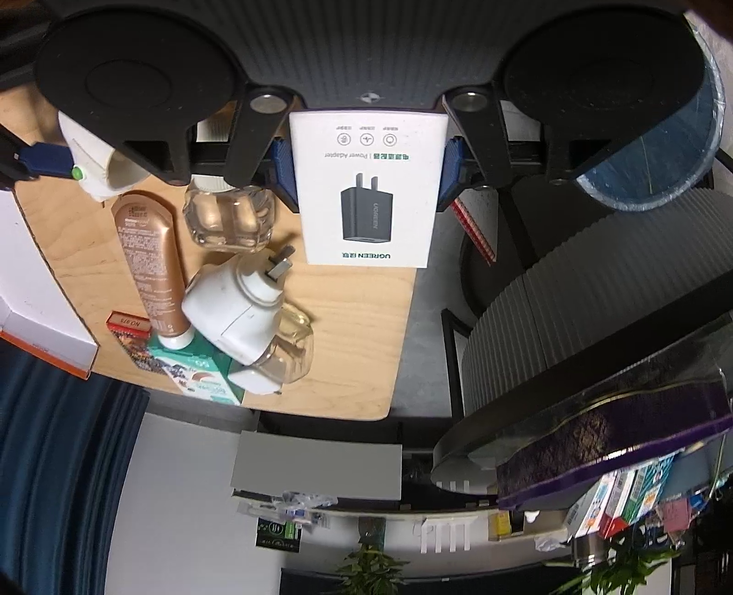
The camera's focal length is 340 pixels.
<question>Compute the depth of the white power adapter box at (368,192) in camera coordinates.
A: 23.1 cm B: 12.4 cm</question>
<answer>B</answer>
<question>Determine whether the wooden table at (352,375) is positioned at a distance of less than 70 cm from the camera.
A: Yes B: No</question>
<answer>A</answer>
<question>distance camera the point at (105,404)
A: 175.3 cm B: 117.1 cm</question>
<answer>B</answer>
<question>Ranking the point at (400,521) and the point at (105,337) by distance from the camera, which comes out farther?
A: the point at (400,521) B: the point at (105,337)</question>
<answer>A</answer>
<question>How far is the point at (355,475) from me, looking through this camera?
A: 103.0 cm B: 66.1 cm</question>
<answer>A</answer>
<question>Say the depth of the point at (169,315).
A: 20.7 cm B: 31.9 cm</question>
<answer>A</answer>
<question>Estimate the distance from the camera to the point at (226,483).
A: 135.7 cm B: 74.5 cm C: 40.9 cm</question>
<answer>A</answer>
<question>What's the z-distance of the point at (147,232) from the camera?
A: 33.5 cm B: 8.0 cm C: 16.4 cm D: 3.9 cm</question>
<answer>C</answer>
